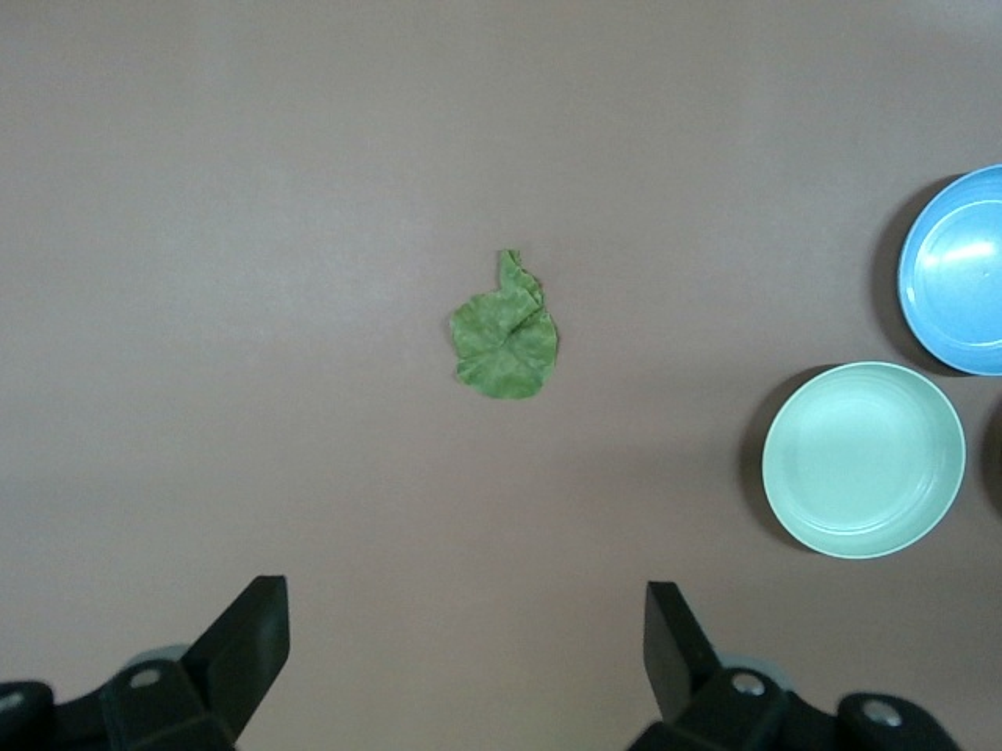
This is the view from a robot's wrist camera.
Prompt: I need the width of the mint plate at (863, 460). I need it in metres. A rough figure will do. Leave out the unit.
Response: 0.20

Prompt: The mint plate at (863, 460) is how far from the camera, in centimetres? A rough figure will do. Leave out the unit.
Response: 61

